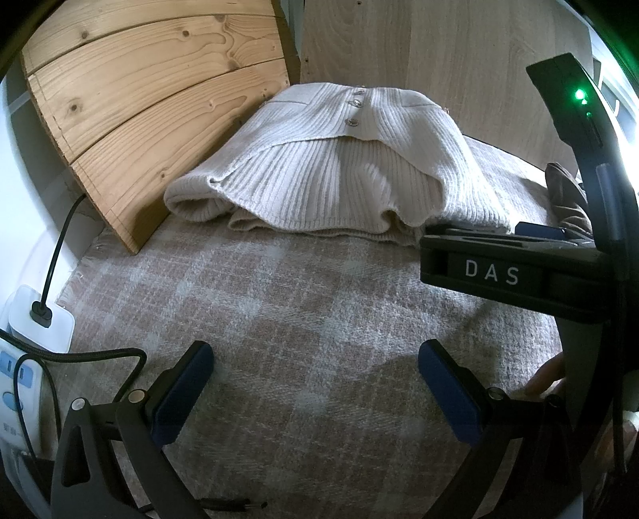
**Question:** Estimate, in the real 3D scene, the distance from the cream ribbed cardigan at <338, 159> to the spot at pixel <141, 293>. In centimetres, please. Format: JSON
**Answer:** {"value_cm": 18.2}

**Question:** Estimate, in the real 3D scene, the distance from the pine plank board at <151, 99> to the spot at pixel <386, 92>. In centimetres, please. Format: JSON
**Answer:** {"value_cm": 23.7}

**Question:** How far into the scene is the spot at pixel <397, 442>, counting from the camera? In centimetres, please. Format: JSON
**Answer:** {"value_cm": 9.6}

**Question:** Is a plaid blanket visible? Format: JSON
**Answer:** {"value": true}

**Question:** How far does the spot at pixel <348, 221> lie from the point of view of this shot? In centimetres, please. Format: JSON
**Answer:** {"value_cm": 16.1}

